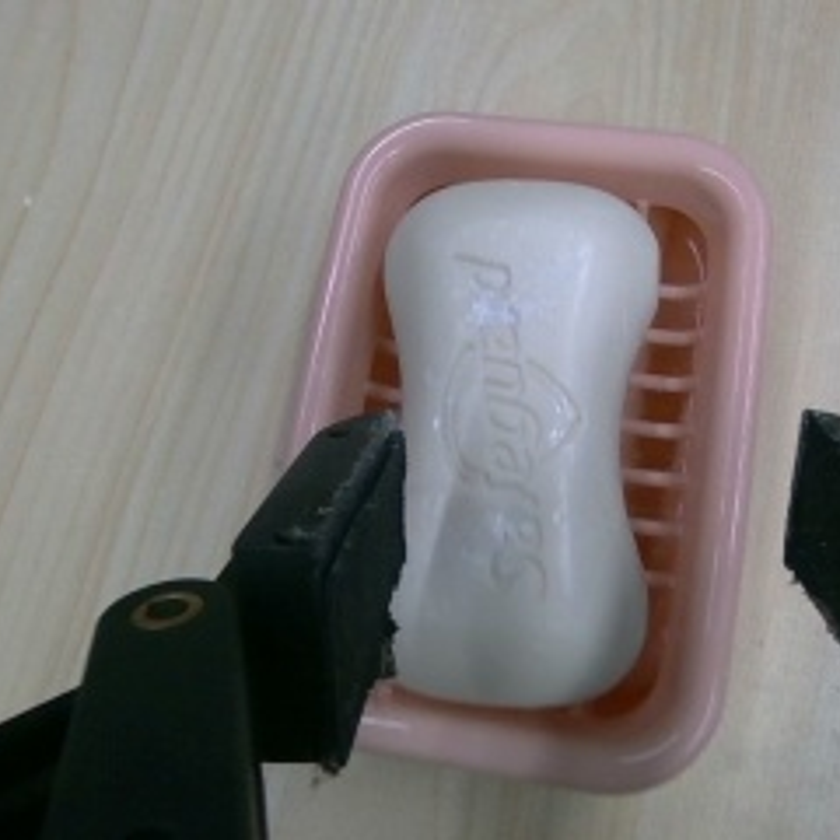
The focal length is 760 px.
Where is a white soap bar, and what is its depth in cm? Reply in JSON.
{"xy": [516, 449], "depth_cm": 12.1}
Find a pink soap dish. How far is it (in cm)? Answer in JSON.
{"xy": [726, 316], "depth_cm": 13.9}
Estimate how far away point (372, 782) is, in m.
0.161
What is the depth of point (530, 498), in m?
0.120
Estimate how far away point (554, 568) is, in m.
0.119
